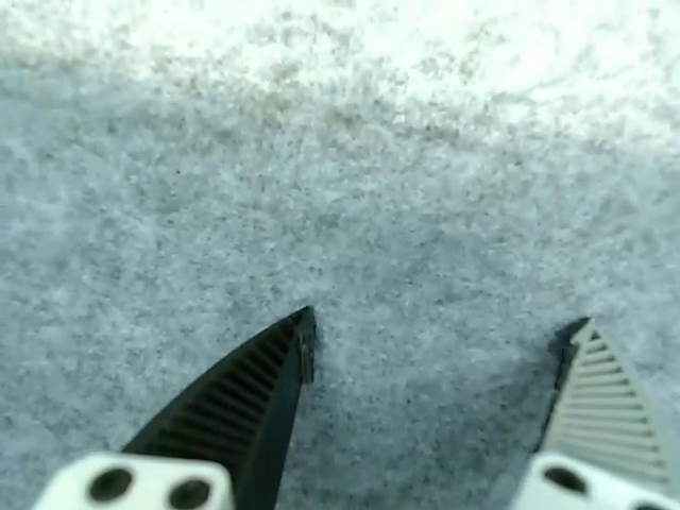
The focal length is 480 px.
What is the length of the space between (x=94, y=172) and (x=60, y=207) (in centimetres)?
1.2

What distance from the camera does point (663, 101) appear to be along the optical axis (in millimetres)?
95

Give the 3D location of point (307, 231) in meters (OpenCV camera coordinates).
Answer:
(-0.007, -0.005, 0.107)

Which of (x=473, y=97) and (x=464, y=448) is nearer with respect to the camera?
(x=473, y=97)

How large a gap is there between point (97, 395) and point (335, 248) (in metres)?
0.08

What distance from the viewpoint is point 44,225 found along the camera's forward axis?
11.0 centimetres

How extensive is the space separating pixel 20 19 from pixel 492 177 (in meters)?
0.10

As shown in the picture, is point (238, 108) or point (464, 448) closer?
point (238, 108)

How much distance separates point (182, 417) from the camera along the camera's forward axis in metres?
0.09

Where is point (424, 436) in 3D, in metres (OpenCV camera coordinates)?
(0.023, 0.048, 0.128)

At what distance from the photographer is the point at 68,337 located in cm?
12.1

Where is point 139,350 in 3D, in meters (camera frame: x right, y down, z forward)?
(-0.050, 0.024, 0.121)

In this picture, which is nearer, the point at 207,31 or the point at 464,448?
the point at 207,31

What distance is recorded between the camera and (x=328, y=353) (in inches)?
4.70

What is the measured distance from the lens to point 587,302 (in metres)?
0.11

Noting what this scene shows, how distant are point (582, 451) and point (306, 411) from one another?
6.8 centimetres

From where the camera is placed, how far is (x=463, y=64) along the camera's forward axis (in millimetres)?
94

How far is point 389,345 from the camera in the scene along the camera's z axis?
118 mm

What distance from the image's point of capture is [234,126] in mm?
100

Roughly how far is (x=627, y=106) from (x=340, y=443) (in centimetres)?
10.4

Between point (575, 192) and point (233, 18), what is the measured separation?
0.08 metres
